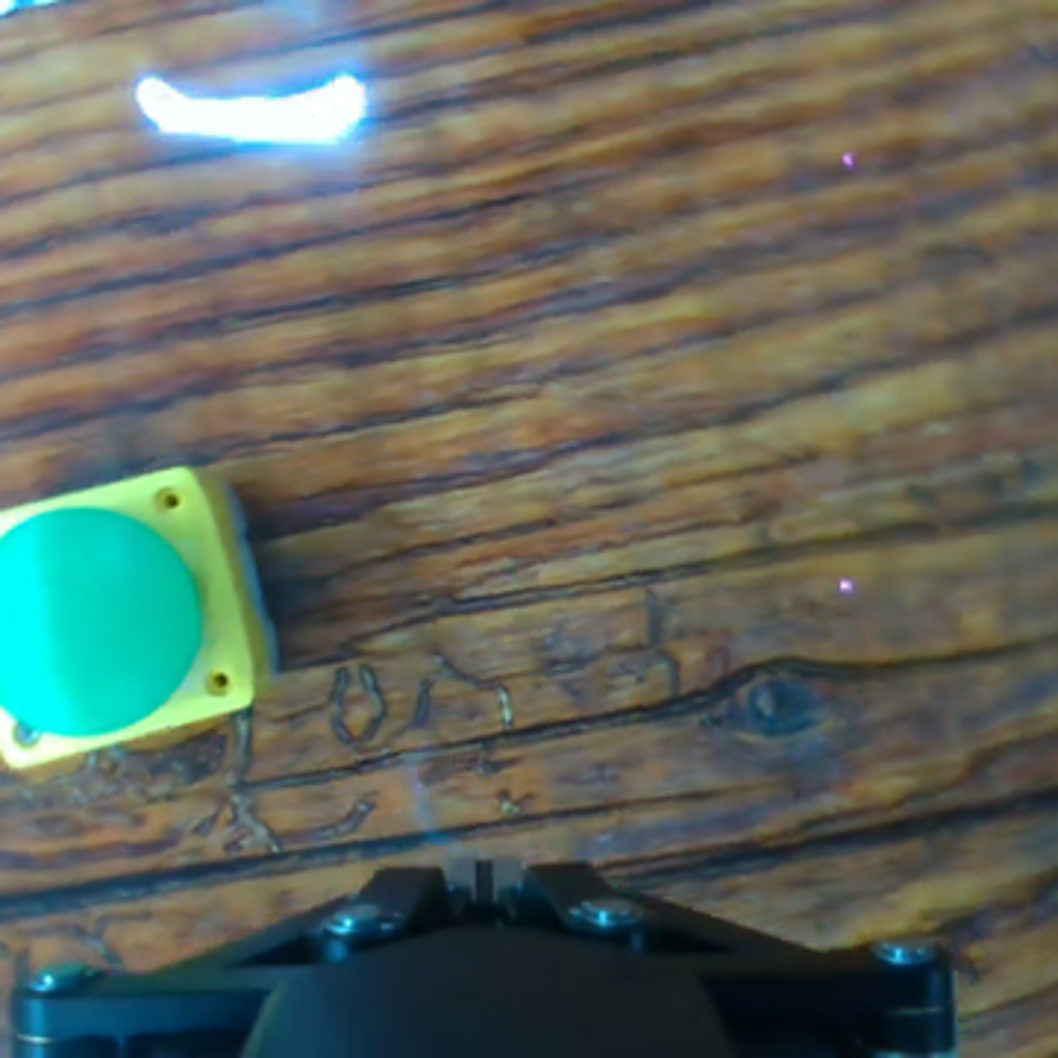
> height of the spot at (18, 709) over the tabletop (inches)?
~3.3 inches
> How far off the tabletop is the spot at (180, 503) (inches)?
~2.4 inches
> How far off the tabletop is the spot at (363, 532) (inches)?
~0.0 inches
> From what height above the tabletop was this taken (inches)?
~17.0 inches
